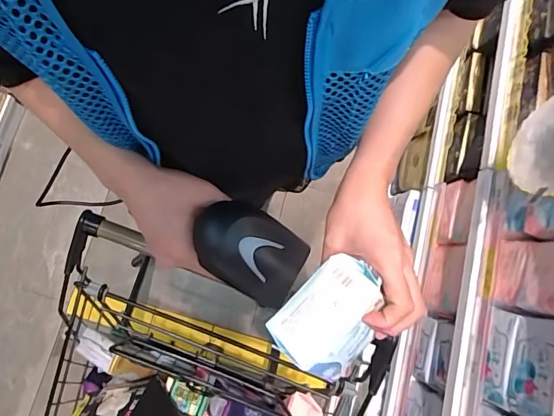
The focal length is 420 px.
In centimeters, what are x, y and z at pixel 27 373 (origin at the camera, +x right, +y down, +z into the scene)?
(-92.8, 60.5, 152.9)

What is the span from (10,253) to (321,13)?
5.436 ft

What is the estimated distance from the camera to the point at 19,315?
149.7cm

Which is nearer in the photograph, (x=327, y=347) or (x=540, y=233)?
(x=327, y=347)

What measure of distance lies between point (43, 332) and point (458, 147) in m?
1.509

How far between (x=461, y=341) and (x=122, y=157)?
786 millimetres

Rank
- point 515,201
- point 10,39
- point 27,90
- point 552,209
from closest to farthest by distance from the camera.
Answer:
point 10,39 < point 27,90 < point 552,209 < point 515,201

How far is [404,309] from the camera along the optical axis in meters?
0.403

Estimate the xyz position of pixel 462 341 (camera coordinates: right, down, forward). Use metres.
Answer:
(0.344, 0.247, 0.910)

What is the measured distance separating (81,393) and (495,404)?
0.740 meters

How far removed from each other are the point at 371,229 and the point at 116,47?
0.291m

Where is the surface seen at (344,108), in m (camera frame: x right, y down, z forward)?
(0.053, -0.084, 0.354)

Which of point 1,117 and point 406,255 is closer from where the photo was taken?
point 406,255

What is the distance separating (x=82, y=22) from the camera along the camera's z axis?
0.202m

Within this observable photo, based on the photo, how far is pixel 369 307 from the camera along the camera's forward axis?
0.422 meters

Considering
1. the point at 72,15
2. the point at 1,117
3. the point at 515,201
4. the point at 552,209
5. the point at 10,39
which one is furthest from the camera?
the point at 1,117

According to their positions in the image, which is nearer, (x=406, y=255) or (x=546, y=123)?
(x=406, y=255)

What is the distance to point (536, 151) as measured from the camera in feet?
2.511

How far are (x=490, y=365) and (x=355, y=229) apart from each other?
55.4 cm

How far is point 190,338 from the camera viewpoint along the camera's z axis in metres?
1.517

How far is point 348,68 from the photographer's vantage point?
0.304 m

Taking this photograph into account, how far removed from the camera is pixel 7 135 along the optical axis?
1.486m

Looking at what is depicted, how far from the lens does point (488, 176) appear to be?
0.948 metres
